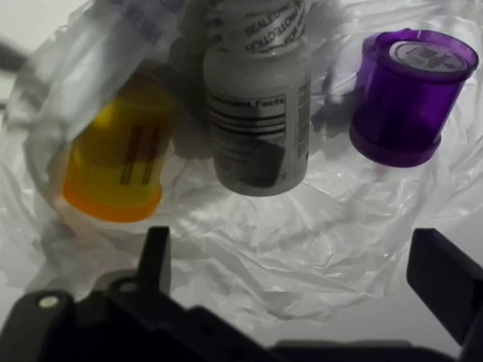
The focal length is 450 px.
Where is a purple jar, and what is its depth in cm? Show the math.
Pixel: (406, 103)
Edges: (397, 167), (425, 30)
Size in the image = sqrt((425 - 397)**2 + (167 - 30)**2) = 140 px
Actual size ~ 6.5 cm
Depth = focal length * actual size / size in the image = 450 * 6.5 / 140 = 20.9 cm
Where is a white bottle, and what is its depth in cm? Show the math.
Pixel: (257, 118)
Edges: (206, 93), (310, 93)
Size in the image = 310 - 206 = 104 px
Actual size ~ 4.4 cm
Depth = focal length * actual size / size in the image = 450 * 4.4 / 104 = 19.0 cm
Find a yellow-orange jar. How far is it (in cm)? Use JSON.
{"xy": [120, 160], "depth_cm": 19.6}
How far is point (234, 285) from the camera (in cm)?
29.3
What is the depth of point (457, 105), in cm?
24.5
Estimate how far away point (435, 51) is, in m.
0.199
